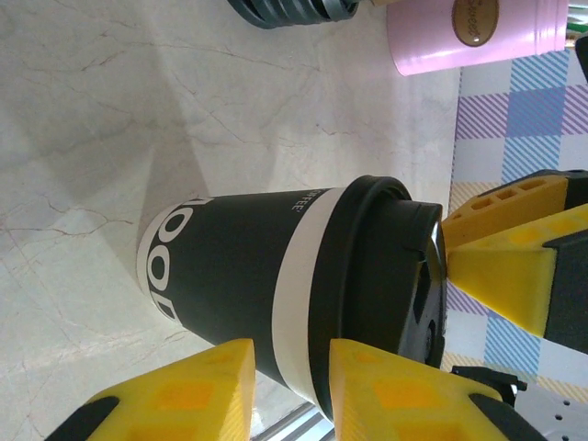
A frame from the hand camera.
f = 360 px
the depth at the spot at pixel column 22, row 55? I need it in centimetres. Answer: around 13.0 centimetres
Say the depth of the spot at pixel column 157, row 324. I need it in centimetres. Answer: around 18.6 centimetres
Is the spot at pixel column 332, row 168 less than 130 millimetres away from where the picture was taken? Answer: no
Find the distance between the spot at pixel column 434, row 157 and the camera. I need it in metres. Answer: around 0.576 metres
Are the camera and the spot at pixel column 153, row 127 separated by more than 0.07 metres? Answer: yes
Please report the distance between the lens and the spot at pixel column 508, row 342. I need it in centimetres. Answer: around 68.0 centimetres
